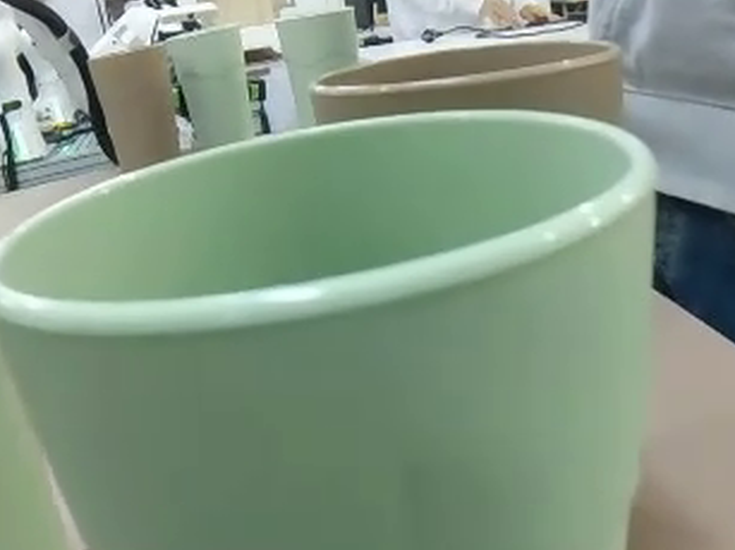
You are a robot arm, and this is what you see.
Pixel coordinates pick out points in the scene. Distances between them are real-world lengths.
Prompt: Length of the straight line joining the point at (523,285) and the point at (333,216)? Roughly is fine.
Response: 7 centimeters.

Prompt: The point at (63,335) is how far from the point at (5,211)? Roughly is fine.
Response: 102 centimeters.

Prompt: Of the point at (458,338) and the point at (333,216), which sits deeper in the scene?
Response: The point at (333,216).

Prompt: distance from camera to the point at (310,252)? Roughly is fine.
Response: 13 centimeters.

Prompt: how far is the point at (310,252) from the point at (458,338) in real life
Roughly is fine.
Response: 7 centimeters.

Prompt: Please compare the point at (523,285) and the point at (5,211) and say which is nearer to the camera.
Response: The point at (523,285).

